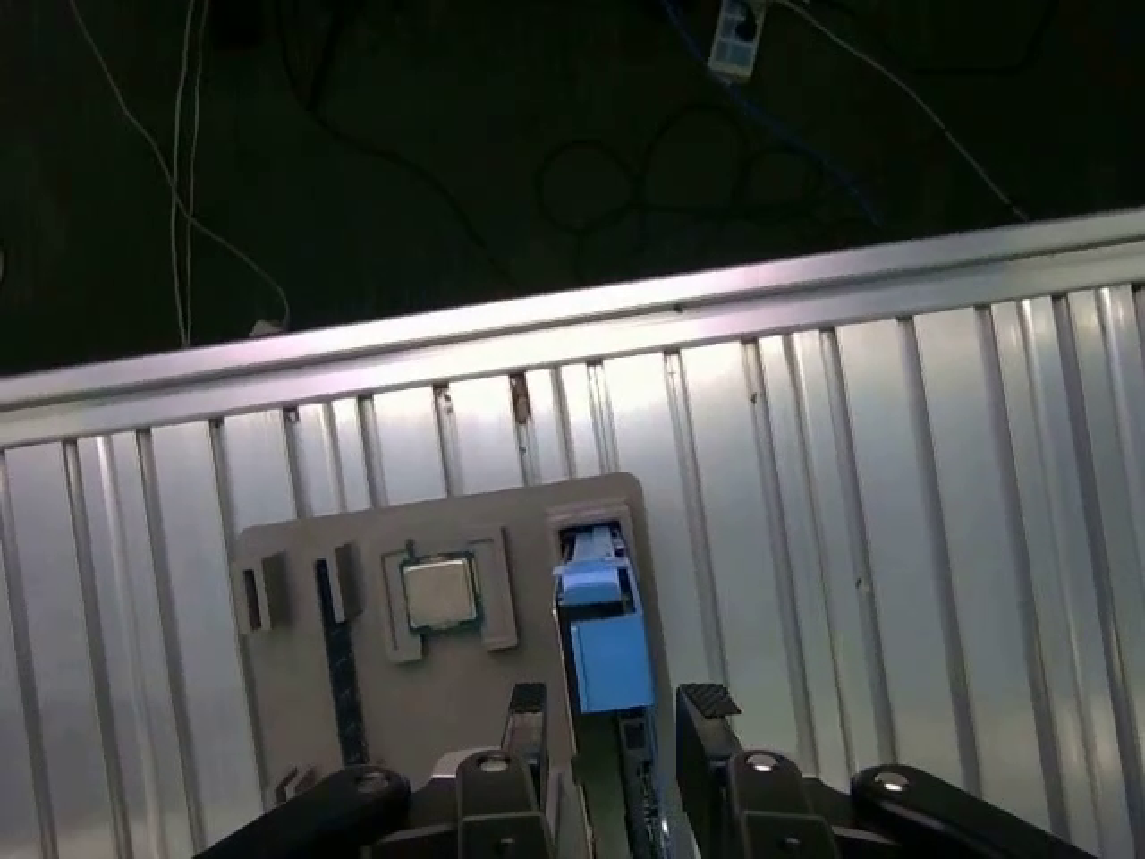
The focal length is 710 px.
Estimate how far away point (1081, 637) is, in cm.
35.5
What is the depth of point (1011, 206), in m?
1.187
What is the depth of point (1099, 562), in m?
0.359
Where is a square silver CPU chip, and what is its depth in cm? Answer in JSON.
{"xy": [439, 582], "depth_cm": 34.3}
